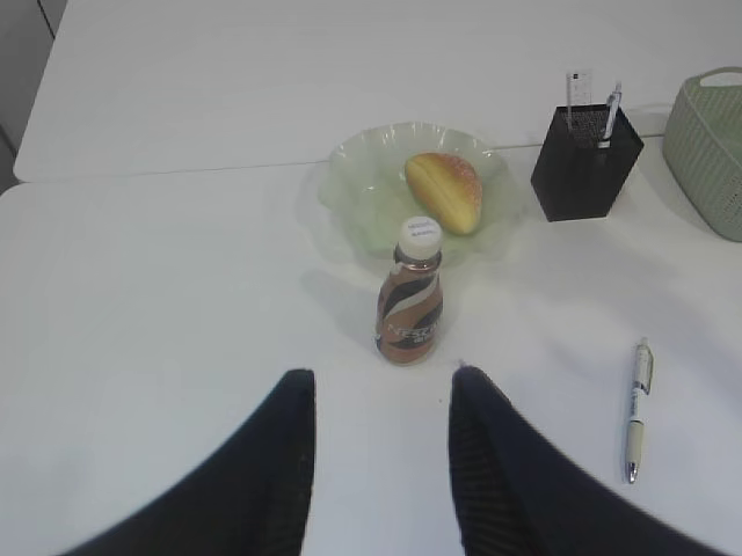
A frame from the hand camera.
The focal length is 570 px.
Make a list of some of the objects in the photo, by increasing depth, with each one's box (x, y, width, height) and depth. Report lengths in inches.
1. brown bottle: [376, 217, 67, 147]; 17.9 in
2. pen: [625, 338, 29, 146]; 21.1 in
3. black pen holder: [531, 104, 112, 117]; 23.8 in
4. pen: [598, 81, 23, 67]; 23.9 in
5. yellow brown bread: [405, 153, 77, 82]; 23.9 in
6. green basket: [663, 67, 79, 174]; 25.2 in
7. clear green bowl: [319, 122, 203, 142]; 26.1 in

